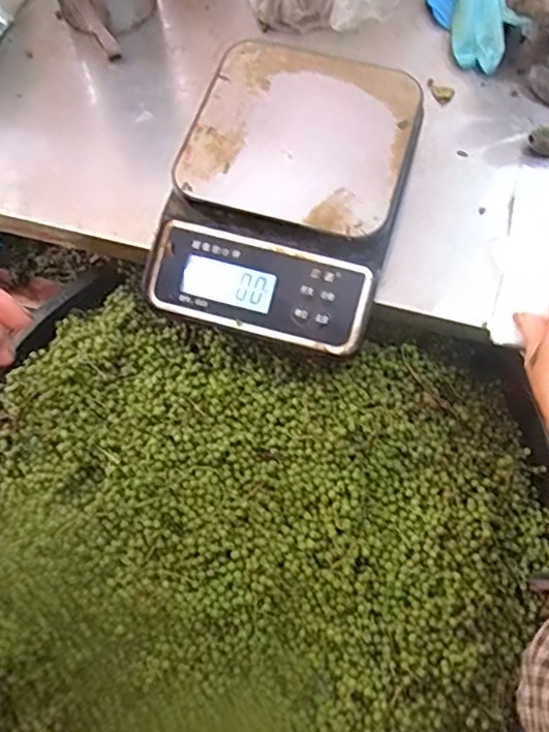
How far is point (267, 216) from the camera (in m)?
0.380
